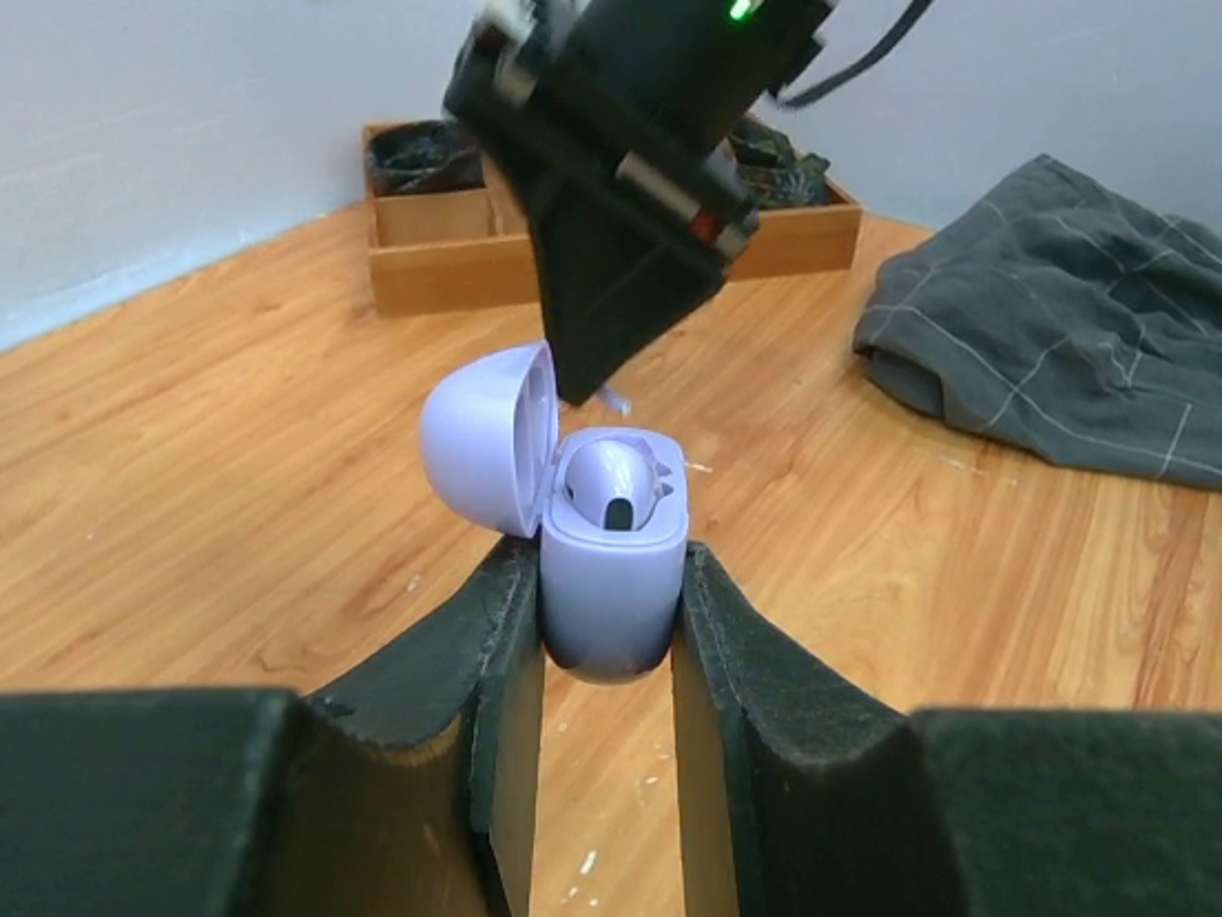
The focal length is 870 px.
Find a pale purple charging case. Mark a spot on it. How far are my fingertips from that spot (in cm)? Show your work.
Where the fingertips would meet: at (609, 552), depth ~ 14.9 cm
Pale purple charging case: at (499, 457), depth ~ 11.2 cm
Ahead = object depth - fingertip depth = 11.2 - 14.9 = -3.7 cm
Right of the fingertips ~ -1.4 cm
Down from the fingertips ~ -1.7 cm
Distance = sqrt(ahead**2 + right**2 + down**2) = sqrt((-3.7)**2 + (-1.4)**2 + (-1.7)**2) = 4.3 cm
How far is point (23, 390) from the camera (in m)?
0.51
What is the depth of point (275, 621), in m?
0.37
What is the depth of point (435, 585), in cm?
39.1
